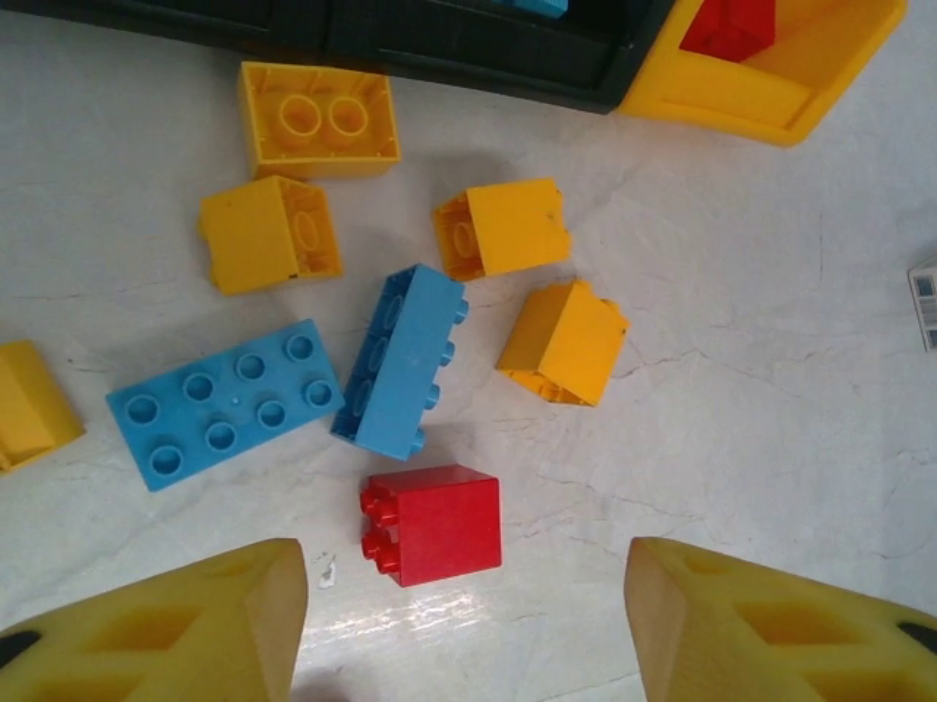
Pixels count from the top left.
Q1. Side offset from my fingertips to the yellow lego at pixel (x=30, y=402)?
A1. Left by 0.117 metres

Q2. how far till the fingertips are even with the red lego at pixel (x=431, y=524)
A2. 0.079 metres

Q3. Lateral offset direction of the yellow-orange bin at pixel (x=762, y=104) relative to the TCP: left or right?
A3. Right

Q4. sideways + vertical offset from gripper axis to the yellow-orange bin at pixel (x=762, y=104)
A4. Right by 0.138 metres, up by 0.060 metres

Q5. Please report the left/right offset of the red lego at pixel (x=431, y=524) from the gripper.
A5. Left by 0.010 metres

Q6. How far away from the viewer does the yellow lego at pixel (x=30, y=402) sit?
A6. 0.154 metres

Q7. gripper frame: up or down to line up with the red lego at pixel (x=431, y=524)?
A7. Down

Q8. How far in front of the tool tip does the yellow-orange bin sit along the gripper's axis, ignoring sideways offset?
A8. 0.216 metres

